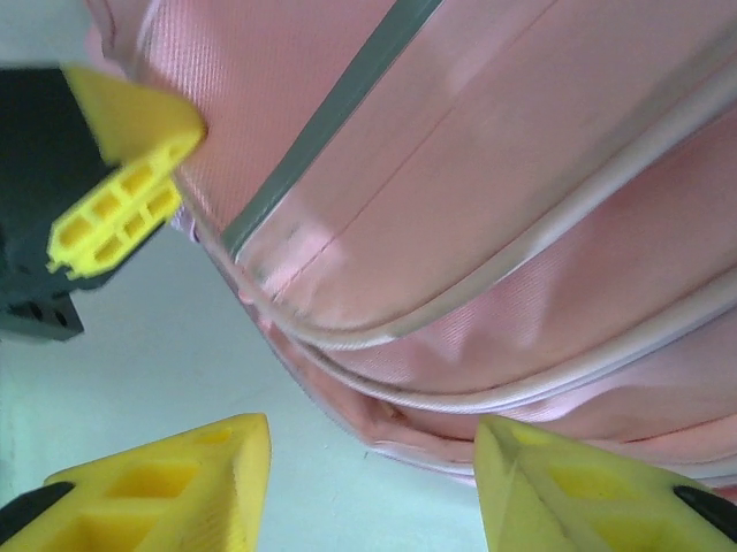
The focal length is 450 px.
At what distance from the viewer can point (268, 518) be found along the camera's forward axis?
10.38 inches

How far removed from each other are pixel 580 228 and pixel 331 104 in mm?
73

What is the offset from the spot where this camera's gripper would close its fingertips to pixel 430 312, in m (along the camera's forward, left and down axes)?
(0.020, -0.015, -0.025)

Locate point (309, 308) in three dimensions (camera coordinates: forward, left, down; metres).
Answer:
(0.135, 0.017, 0.010)

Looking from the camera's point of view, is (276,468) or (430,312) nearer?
(430,312)

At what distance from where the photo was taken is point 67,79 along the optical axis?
5.14 inches

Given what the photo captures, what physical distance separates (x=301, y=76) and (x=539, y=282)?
9.4 cm

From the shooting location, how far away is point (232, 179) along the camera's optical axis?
0.152 metres

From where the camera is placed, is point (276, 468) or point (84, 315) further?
point (84, 315)

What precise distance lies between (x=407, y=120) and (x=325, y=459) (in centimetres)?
19.8

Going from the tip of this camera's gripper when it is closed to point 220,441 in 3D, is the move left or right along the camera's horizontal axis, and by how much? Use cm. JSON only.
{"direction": "left", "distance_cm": 2.7}

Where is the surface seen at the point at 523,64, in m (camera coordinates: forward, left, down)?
(0.099, -0.035, -0.046)

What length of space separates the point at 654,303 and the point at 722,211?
2.3 cm

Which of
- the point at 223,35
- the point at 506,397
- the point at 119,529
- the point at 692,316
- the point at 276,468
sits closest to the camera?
the point at 119,529

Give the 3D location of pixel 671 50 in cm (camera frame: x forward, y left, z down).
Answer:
(8.4, -5.8, -4.2)

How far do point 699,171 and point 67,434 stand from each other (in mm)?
432

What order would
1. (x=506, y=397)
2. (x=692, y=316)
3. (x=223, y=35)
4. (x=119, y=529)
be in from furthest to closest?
(x=223, y=35), (x=506, y=397), (x=692, y=316), (x=119, y=529)

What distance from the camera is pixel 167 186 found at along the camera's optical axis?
0.513ft

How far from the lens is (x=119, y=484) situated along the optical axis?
66mm

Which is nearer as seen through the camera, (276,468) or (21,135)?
(21,135)

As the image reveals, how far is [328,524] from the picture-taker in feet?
0.805

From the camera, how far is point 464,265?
0.111 metres

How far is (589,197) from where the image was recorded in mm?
93

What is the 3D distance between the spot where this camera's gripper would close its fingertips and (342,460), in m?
0.165

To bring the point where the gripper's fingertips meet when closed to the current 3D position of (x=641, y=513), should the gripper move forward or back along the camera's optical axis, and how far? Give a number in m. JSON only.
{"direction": "back", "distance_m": 0.036}

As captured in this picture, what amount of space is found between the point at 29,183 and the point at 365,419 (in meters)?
0.130

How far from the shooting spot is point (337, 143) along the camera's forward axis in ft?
0.410
